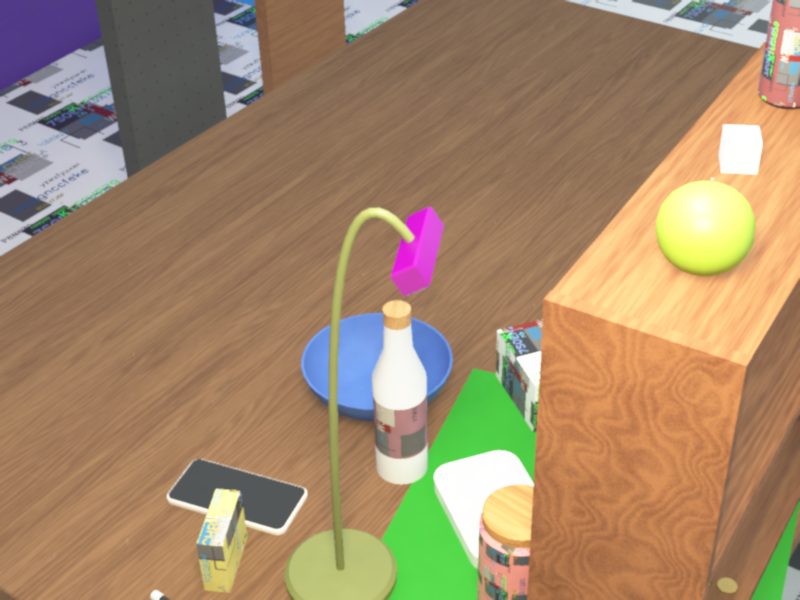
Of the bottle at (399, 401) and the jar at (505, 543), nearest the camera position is the jar.
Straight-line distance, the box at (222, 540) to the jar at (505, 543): 1.0 feet.
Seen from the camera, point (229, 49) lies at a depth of 12.6 feet.
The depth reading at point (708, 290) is 3.1 feet.
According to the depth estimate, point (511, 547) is 3.9 feet from the camera.
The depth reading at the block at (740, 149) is 3.4 feet.
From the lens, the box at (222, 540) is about 4.2 feet away.
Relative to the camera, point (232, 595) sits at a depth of 4.3 feet.
